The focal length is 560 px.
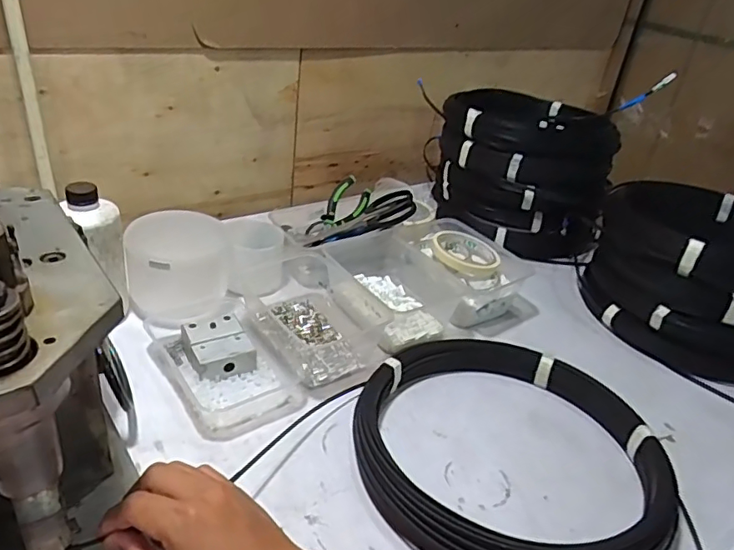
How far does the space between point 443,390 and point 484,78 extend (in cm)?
84.9

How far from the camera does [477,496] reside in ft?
1.642

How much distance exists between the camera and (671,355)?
69.3 cm

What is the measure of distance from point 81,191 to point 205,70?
0.414 meters

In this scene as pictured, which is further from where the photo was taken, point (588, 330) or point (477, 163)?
point (477, 163)

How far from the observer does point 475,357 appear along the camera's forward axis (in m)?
0.657

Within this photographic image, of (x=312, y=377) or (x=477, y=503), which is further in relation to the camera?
(x=312, y=377)

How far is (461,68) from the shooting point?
1.215 metres

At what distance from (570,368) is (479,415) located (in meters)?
0.113

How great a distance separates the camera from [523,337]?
2.384 feet

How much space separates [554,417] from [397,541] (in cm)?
23.5

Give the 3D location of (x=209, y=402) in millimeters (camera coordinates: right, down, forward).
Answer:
(-160, 129, 554)

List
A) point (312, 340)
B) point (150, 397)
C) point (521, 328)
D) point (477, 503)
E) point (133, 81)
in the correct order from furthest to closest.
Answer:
point (133, 81), point (521, 328), point (312, 340), point (150, 397), point (477, 503)

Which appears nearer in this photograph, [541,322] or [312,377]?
[312,377]

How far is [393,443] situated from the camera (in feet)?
1.766

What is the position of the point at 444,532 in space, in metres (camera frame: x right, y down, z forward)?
(0.059, 0.198, 0.432)

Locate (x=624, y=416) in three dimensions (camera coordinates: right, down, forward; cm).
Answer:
(25.7, 14.2, 57.3)

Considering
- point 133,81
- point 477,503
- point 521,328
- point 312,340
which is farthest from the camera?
point 133,81

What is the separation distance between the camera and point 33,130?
70.2 centimetres

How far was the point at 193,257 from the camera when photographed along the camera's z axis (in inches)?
26.33

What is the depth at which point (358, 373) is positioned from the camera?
62.3cm

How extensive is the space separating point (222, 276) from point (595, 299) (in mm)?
502

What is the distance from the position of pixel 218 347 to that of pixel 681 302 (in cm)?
53.0
